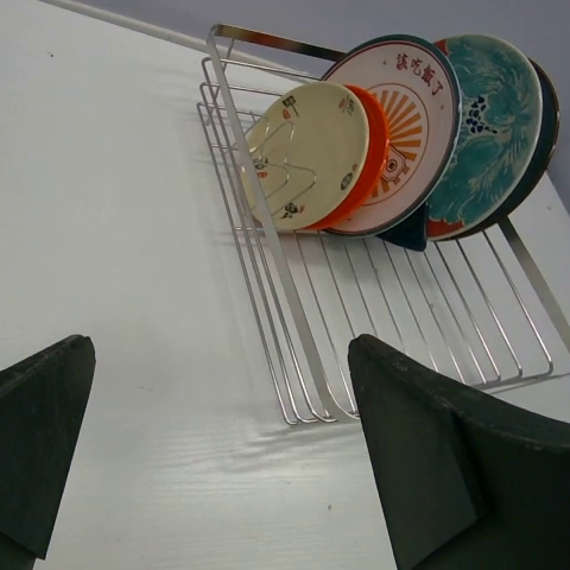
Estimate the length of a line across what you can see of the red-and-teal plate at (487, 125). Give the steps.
Real span ≈ 18.1 cm
Edges: (481, 223), (491, 37)
Span in pixels = sqrt((491 - 481)^2 + (223 - 37)^2) = 186 px
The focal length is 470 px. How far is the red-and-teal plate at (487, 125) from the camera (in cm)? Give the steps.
Distance = focal length * real span / span in pixels = 470 * 18.1 / 186 = 45.7 cm
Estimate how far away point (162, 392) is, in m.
0.378
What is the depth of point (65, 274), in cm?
39.2
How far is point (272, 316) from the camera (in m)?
0.455
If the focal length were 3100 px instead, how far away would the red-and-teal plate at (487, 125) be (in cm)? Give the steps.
Distance = focal length * real span / span in pixels = 3100 * 18.1 / 186 = 301.7 cm
